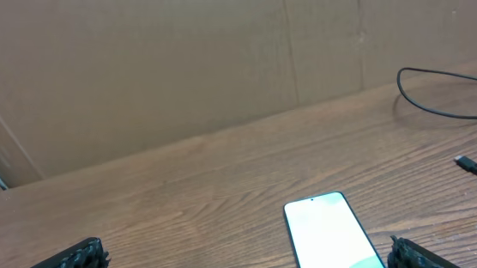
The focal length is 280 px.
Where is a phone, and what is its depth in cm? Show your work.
Location: (341, 266)
Edge pixels: (298, 267), (373, 247)
Span in pixels = √((373 − 298)² + (267 − 247)²) = 78 px
True span ≈ 7.4 cm
Depth = focal length × true span ÷ span in pixels = 280 × 7.4 ÷ 78 = 26.6 cm
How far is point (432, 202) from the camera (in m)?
0.31
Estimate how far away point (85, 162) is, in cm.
67.7
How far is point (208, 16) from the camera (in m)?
0.53
